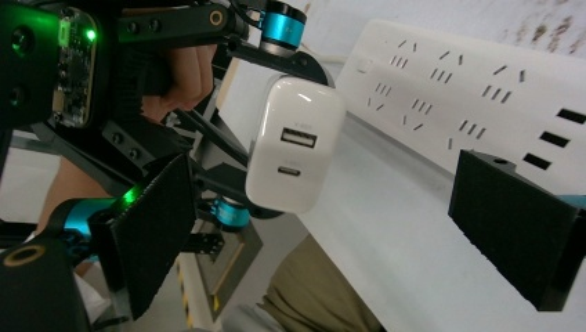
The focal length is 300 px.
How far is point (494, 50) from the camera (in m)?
0.194
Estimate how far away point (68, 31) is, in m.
0.122
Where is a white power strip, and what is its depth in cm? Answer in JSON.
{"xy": [455, 93], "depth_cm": 20.7}
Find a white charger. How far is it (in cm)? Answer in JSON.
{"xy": [293, 145], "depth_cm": 10.7}
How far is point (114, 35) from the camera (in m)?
0.126
